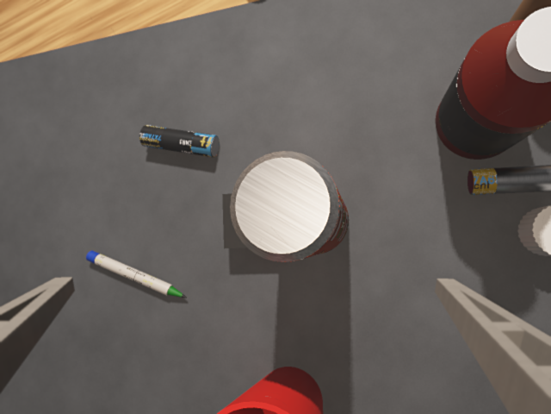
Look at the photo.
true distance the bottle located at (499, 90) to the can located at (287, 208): 12.5 centimeters
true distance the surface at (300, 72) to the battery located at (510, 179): 17.7 centimeters
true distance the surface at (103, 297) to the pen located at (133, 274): 4.1 centimeters
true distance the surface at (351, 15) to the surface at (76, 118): 26.1 centimeters
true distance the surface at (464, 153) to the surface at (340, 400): 20.3 centimeters
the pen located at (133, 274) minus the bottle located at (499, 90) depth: 13.3 centimeters
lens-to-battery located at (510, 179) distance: 27.5 centimeters
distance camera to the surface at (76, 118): 37.4 centimeters
